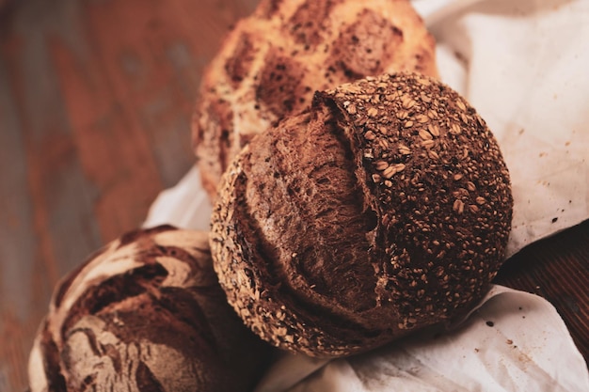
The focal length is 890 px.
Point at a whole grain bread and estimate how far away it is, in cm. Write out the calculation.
Position in the image: (363, 217)
Edges: (228, 299), (493, 138)
Span in pixels = sqrt((493 - 228)**2 + (299 - 138)**2) = 310 px
True span ~ 19.0 cm
Depth = focal length * true span / span in pixels = 890 * 19.0 / 310 = 54.5 cm
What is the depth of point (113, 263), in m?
0.655
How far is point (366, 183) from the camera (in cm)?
52.7
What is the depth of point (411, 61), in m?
0.660
